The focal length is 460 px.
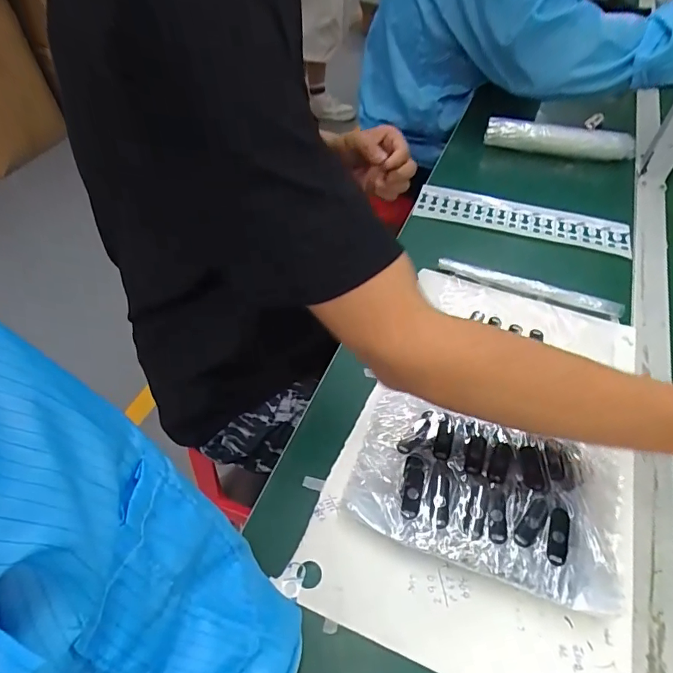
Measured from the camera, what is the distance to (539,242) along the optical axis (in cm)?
63.7

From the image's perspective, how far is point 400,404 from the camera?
439 millimetres

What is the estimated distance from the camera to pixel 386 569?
36.5 cm

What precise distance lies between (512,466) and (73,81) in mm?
460

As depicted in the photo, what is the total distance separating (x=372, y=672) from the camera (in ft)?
1.067

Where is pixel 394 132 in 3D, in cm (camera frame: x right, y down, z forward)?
(6.7, -23.6, 53.0)

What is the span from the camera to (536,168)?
756 millimetres

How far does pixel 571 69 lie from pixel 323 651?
0.806m

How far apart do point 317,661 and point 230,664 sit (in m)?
0.129

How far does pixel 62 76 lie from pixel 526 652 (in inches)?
22.14

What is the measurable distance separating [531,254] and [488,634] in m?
0.478

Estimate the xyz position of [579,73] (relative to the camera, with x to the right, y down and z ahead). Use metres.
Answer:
(0.364, -0.393, 0.687)

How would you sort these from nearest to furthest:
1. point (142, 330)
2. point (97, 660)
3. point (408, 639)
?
point (97, 660), point (408, 639), point (142, 330)

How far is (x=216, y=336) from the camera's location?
0.617 metres

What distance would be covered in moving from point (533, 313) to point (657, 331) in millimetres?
140

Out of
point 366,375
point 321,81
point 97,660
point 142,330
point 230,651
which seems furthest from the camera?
point 321,81

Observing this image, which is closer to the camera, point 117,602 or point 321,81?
point 117,602

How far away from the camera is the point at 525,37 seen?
26.43 inches

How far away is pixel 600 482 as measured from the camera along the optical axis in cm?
37.6

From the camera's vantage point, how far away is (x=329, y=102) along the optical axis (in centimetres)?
253.2

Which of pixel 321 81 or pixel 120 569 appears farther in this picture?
pixel 321 81

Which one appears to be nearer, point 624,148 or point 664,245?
point 664,245

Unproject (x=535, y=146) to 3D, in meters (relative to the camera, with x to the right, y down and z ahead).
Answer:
(0.325, -0.310, 0.748)
